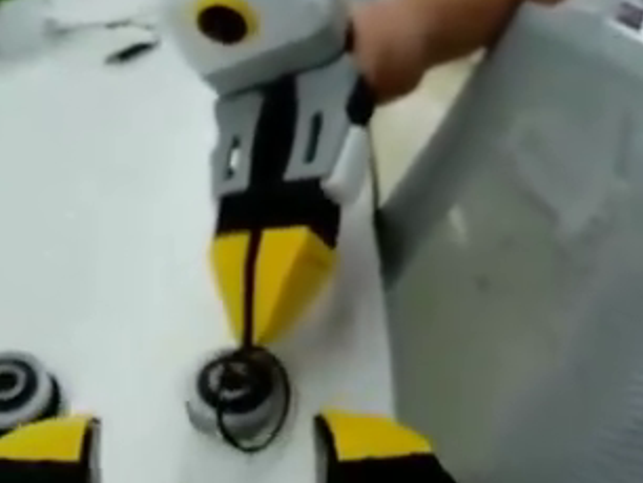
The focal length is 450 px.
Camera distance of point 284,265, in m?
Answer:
Seen from the camera, point 284,265 lies at a depth of 0.170 metres.
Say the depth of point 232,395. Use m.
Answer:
Point 232,395 has a depth from the camera of 0.174 metres.
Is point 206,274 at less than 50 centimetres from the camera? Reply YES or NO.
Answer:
YES
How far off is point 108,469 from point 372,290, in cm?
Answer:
Point 372,290 and point 108,469 are 17.6 centimetres apart.
